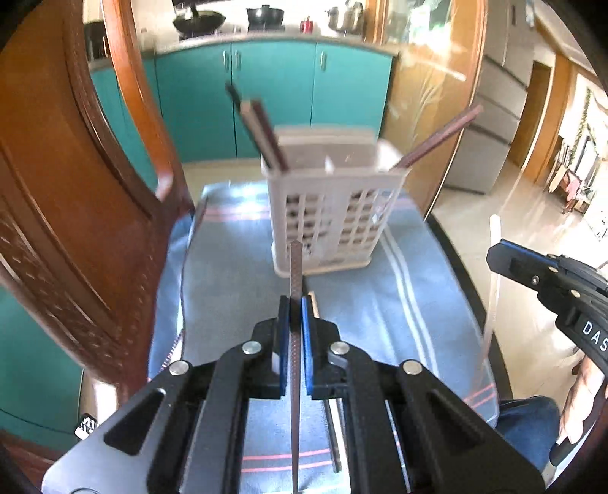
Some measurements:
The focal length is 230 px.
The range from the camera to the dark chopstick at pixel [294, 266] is 13.0 cm.
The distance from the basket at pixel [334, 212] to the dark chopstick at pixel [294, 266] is 10.3 cm.
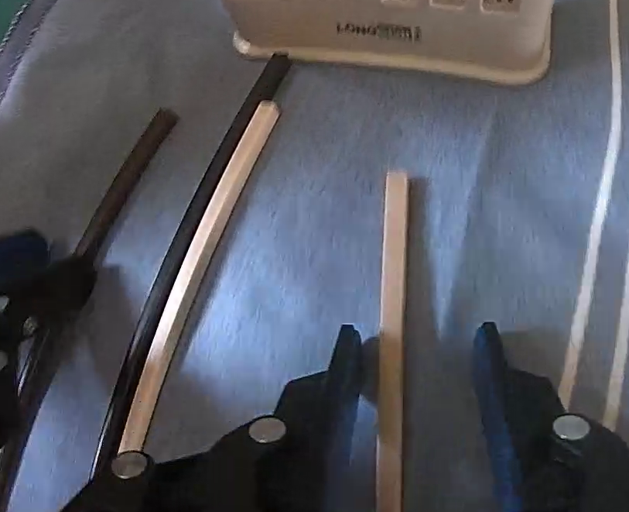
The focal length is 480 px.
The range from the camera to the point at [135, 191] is 16.6 cm.
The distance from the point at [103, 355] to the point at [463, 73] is 15.9 cm.
